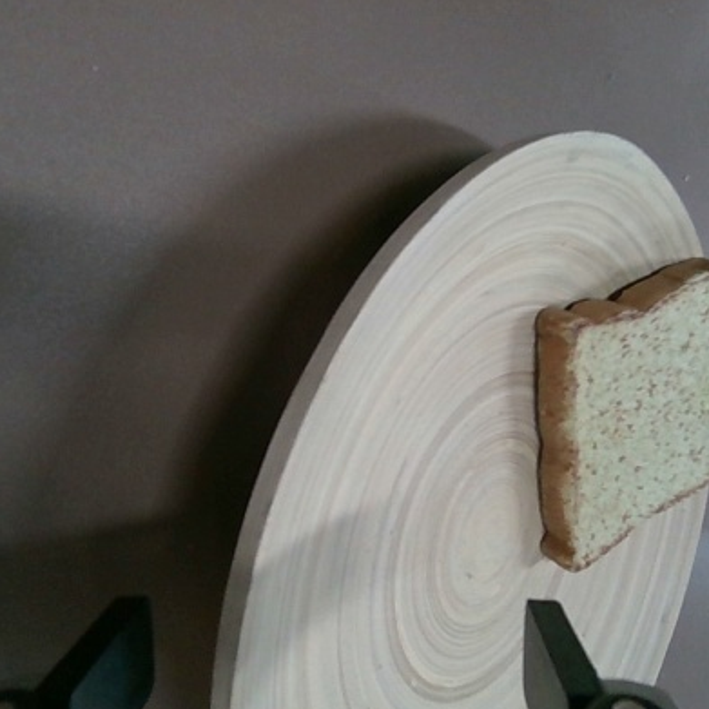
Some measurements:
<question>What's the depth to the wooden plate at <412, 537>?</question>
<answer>9.6in, roughly.</answer>
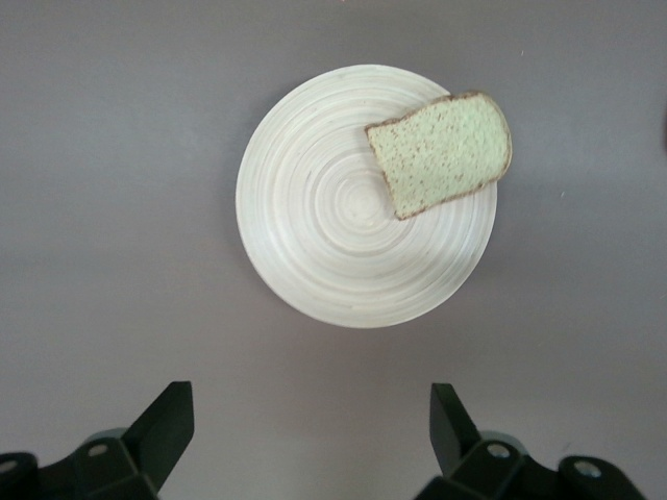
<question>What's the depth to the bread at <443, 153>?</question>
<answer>17.6in, roughly.</answer>
